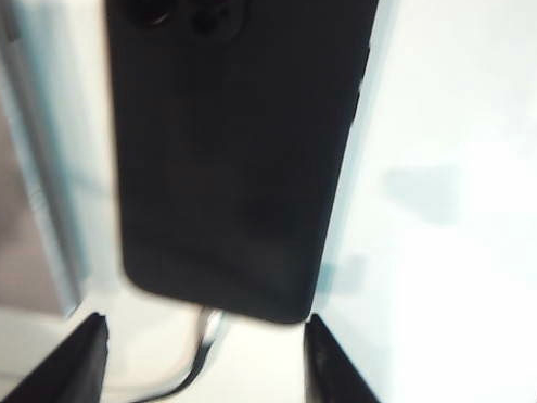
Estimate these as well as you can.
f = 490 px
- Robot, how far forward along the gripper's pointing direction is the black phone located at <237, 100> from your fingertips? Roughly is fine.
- That'd be 7 centimetres.
